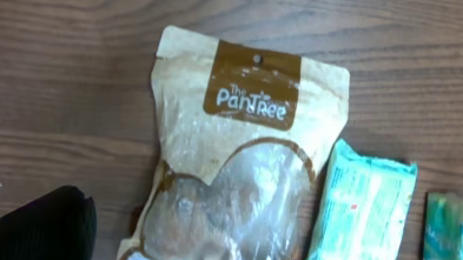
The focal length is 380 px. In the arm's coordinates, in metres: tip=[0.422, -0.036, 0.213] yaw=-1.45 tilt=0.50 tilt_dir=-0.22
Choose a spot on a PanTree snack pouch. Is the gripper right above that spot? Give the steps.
PanTree snack pouch: at (251, 102)
Where the gripper would land: (223, 123)
Error right in the image ~ 0.021 m
Error up in the image ~ 0.015 m
Image right, in the arm's axes = (cos(yaw), sin(yaw)) = (cos(-1.45), sin(-1.45)) = (0.121, -0.993)
Image up, in the arm's axes = (-sin(yaw), cos(yaw)) = (0.993, 0.121)
Move = error right * image right + error up * image up = 0.021 * (0.121, -0.993) + 0.015 * (0.993, 0.121) = (0.017, -0.019) m
Target = tip + move = (0.422, -0.036) + (0.017, -0.019) = (0.439, -0.055) m
Length of the move = sqrt(0.017**2 + (-0.019)**2) = 0.025 m
Lined up (within 0.02 m)? 0.025 >= 0.02, so no
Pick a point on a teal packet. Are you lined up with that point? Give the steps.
Teal packet: at (358, 231)
Where the gripper would land: (223, 123)
Error right in the image ~ 0.110 m
Error up in the image ~ -0.089 m
Image right, in the arm's axes = (cos(yaw), sin(yaw)) = (cos(-1.45), sin(-1.45)) = (0.121, -0.993)
Image up, in the arm's axes = (-sin(yaw), cos(yaw)) = (0.993, 0.121)
Move = error right * image right + error up * image up = 0.110 * (0.121, -0.993) + (-0.089) * (0.993, 0.121) = (-0.075, -0.120) m
Target = tip + move = (0.422, -0.036) + (-0.075, -0.120) = (0.347, -0.156) m
Length of the move = sqrt((-0.075)**2 + (-0.120)**2) = 0.142 m
Lined up (within 0.02 m)? 0.142 >= 0.02, so no
